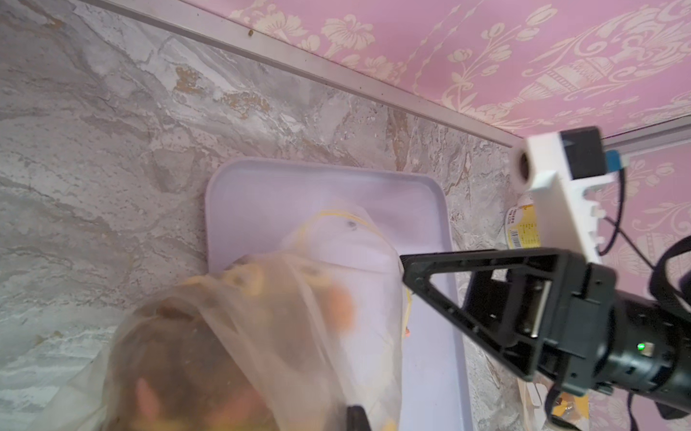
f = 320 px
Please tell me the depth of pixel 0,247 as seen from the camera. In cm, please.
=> 17
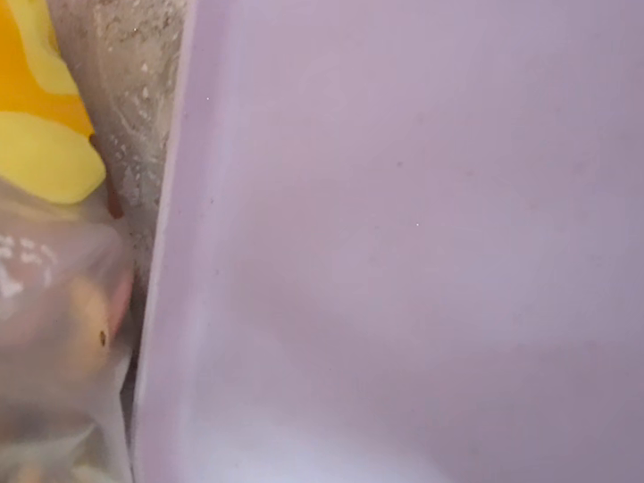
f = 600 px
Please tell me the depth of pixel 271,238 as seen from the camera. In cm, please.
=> 14
